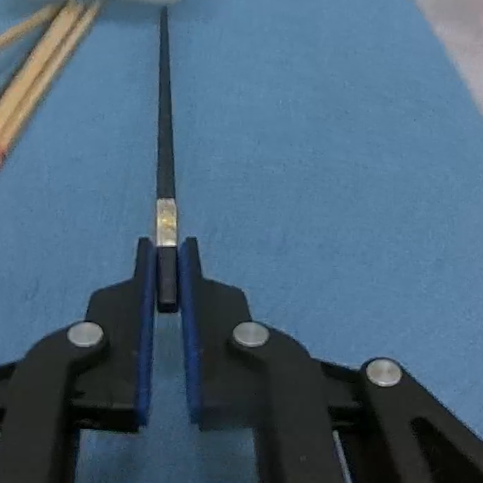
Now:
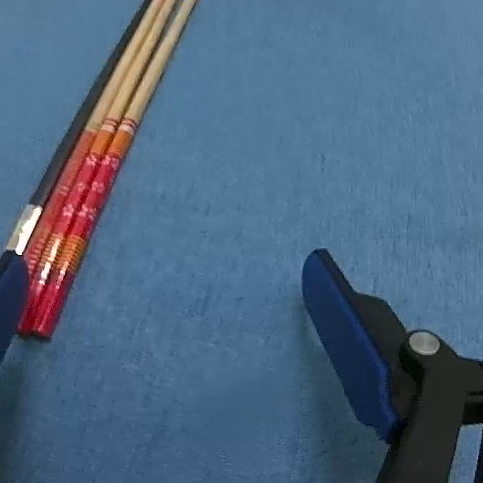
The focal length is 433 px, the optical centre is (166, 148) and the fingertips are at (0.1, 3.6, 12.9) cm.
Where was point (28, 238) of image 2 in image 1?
out of view
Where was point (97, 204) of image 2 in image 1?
out of view
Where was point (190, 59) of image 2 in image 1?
[68, 93]
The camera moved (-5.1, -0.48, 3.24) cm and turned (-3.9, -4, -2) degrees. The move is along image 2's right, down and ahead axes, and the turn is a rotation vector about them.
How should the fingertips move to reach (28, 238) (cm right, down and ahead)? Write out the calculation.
Same point in image 1: out of view, so can't triangulate
Estimated depth ≈ 13.8 cm
Right of the camera ≈ -4.6 cm
Down from the camera ≈ 3.0 cm
Offset = (right, down, depth) - fingertips = (-4.6, 3.0, 13.8) - (0.1, 3.6, 12.9) = (-4.7, -0.6, 0.9) cm
Between the fingers? maybe
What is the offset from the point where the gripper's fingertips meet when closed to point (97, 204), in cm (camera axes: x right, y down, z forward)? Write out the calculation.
Same point in image 1: out of view, so can't triangulate
Estimated depth ≈ 14.7 cm
Right of the camera = (x - centre x) · depth / focal length = (97 - 166) · 14.7 / 433 = -2.3 cm
Down from the camera = (y - centre y) · depth / focal length = (204 - 148) · 14.7 / 433 = 1.9 cm
Offset = (right, down, depth) - fingertips = (-2.3, 1.9, 14.7) - (0.1, 3.6, 12.9) = (-2.4, -1.7, 1.8) cm
Between the fingers? no
